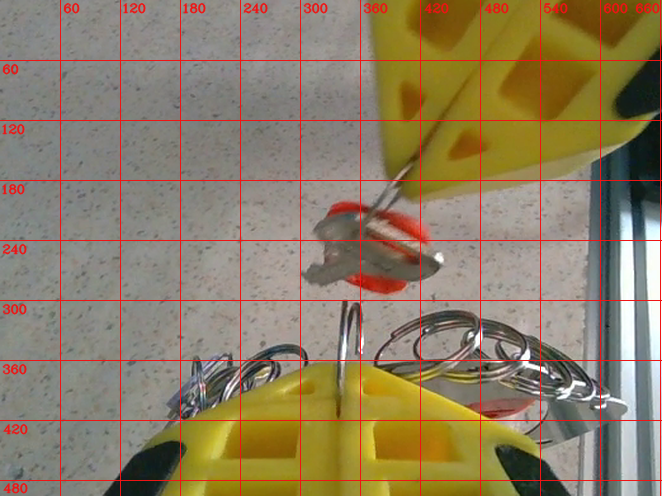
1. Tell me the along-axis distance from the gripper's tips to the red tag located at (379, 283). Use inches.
0.8
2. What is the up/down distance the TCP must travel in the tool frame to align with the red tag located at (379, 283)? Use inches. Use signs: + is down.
-0.4
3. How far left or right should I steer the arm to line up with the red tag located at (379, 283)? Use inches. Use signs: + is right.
0.3
